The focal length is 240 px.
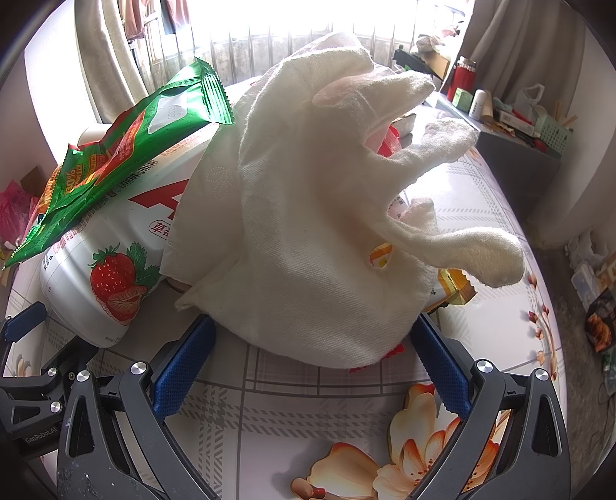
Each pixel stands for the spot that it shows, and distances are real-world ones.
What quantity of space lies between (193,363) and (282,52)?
6.249ft

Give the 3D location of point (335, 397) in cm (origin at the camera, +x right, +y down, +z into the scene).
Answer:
(1.0, 6.5, 9.3)

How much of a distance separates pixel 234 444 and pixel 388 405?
7.4cm

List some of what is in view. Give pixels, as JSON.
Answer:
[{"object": "yellow packet", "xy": [458, 292]}]

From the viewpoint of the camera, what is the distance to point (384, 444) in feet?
0.259

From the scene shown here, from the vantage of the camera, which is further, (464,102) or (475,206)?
(464,102)

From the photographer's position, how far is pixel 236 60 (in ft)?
4.111

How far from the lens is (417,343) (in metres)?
0.095

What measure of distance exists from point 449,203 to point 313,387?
0.498ft

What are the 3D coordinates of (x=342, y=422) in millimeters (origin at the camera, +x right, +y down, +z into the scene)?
(13, 76, 86)

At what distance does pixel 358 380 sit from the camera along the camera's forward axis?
9.8cm

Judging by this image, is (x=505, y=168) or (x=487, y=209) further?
(x=505, y=168)

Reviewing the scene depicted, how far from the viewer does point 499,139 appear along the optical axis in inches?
18.60

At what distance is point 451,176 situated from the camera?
0.569 ft

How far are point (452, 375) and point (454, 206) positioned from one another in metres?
0.127

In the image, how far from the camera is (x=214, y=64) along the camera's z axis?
1252 mm

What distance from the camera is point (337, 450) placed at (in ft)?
0.237

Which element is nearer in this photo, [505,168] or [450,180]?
[450,180]
